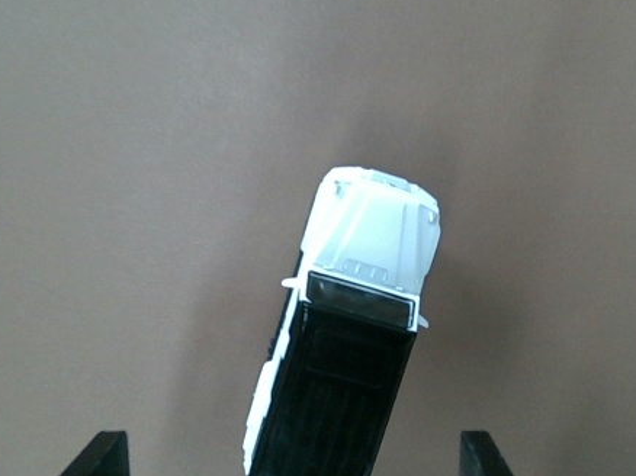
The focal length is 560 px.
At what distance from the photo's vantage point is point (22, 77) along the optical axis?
235 millimetres

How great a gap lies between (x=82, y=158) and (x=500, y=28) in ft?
0.611

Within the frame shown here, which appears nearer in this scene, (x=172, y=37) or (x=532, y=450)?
(x=172, y=37)

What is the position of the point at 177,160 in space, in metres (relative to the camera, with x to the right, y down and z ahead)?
(-0.059, -0.033, 0.240)

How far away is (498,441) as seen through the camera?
0.835 ft

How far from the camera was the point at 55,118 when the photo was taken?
0.237 m

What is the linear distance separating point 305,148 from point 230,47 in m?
0.053

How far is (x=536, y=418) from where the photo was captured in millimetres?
254

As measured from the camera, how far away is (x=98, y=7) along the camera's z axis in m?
0.233

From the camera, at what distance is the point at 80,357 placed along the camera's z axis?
24.8 centimetres

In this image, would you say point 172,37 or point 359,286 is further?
point 172,37

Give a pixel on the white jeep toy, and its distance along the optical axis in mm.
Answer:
(356, 338), 199 mm

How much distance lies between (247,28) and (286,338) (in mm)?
129

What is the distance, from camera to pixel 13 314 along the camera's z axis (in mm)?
245

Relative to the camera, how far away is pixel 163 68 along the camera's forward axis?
236mm

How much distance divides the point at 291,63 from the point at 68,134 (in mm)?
98

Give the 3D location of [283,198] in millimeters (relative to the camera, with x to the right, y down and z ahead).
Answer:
(-15, -17, 242)
